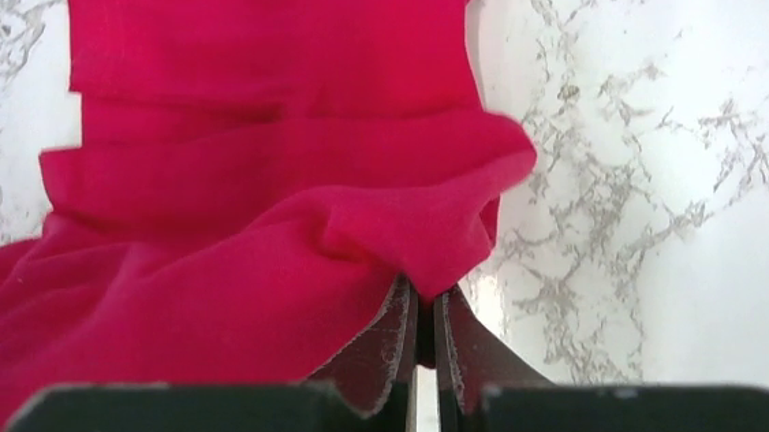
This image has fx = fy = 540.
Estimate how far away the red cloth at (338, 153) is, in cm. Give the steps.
Real size ~ 24.4 cm
Edge pixels: (49, 153), (533, 153)
Size in pixels = 533 - 49 = 484 px
Distance = focal length * real size / size in pixels = 540 * 24.4 / 484 = 27.2 cm
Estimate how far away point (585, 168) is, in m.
0.293
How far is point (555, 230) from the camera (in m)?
0.289
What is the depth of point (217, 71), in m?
0.274
